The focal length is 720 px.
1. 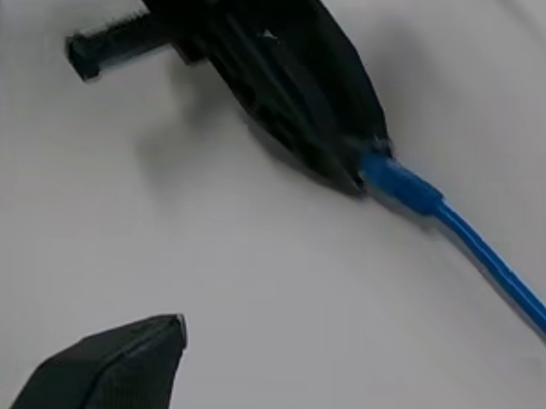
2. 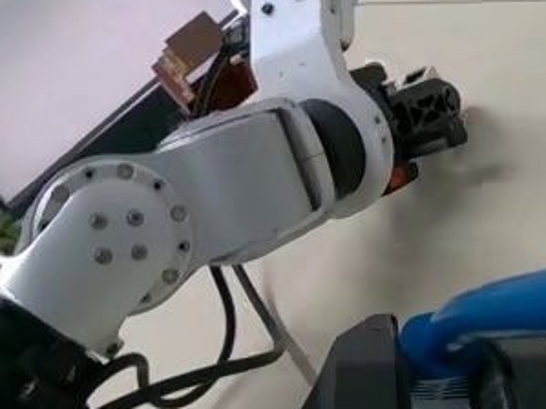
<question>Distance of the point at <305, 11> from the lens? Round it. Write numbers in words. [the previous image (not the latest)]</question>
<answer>Twenty-three centimetres</answer>
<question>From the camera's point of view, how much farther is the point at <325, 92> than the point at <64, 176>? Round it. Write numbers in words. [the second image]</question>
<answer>Six centimetres</answer>
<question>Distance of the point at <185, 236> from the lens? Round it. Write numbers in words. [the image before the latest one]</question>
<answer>Twenty-four centimetres</answer>
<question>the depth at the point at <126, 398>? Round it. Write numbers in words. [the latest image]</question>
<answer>Thirty centimetres</answer>
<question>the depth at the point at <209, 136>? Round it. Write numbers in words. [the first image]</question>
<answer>Twenty-seven centimetres</answer>
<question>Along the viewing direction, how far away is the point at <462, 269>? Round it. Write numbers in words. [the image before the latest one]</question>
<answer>Twenty-one centimetres</answer>
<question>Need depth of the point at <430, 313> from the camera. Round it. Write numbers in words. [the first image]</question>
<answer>Twenty centimetres</answer>
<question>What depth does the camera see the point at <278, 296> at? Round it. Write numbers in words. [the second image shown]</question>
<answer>Thirty-eight centimetres</answer>
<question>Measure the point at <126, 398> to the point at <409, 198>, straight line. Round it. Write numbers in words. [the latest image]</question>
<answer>Seventeen centimetres</answer>
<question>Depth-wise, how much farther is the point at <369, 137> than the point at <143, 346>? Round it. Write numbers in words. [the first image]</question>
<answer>Fourteen centimetres</answer>
